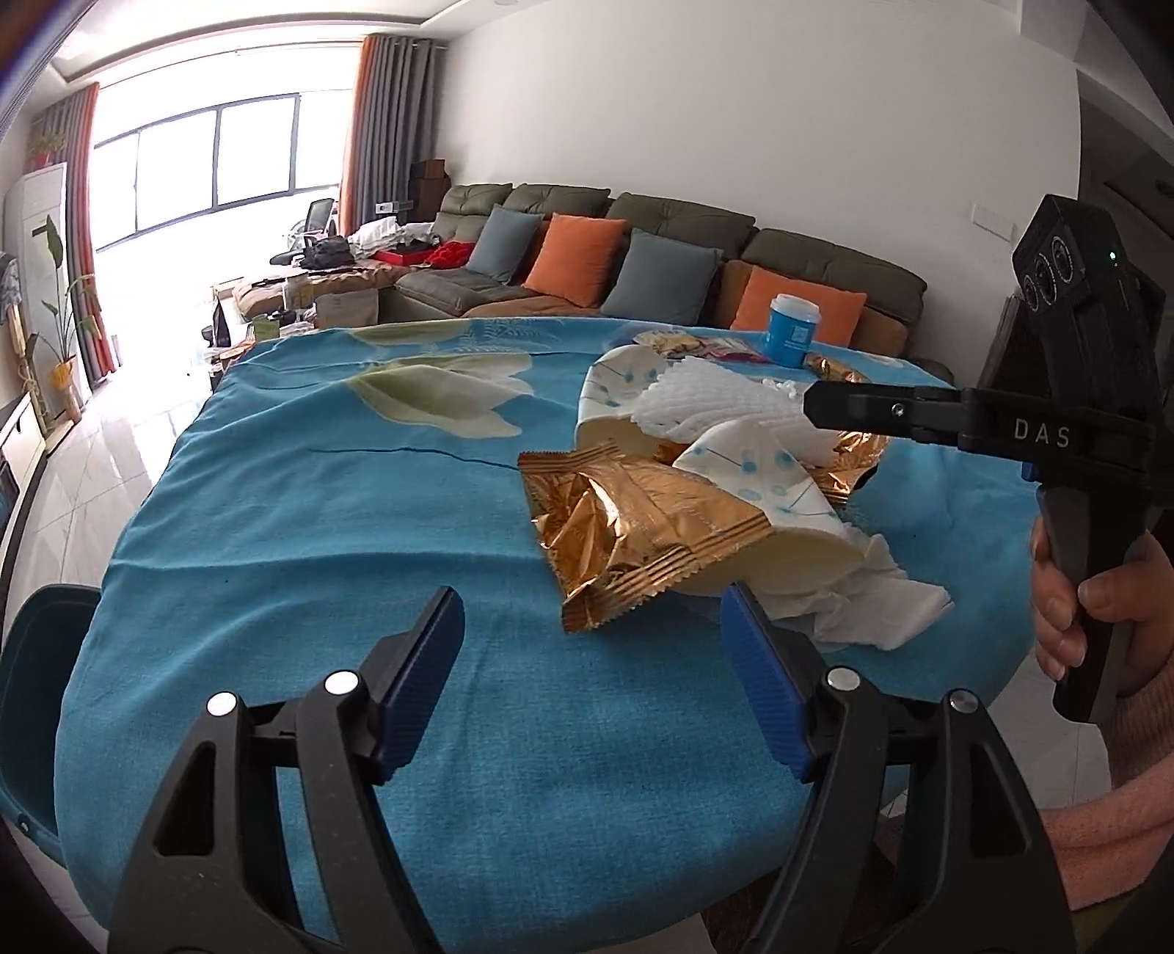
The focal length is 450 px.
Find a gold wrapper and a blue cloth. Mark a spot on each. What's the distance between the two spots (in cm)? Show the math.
Gold wrapper: at (621, 525), depth ≈ 15.7 cm
Blue cloth: at (593, 787), depth ≈ 11.4 cm
Gap in the image plane ≈ 7.8 cm
Depth gap = 15.7 − 11.4 = 4.3 cm
Straight-line distance = √(gap in the image plane² + depth gap²) = √(7.8² + 4.3²) = 8.9 cm
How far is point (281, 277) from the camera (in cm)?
202.9
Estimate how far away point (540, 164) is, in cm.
230.3
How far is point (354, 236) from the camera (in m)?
2.47
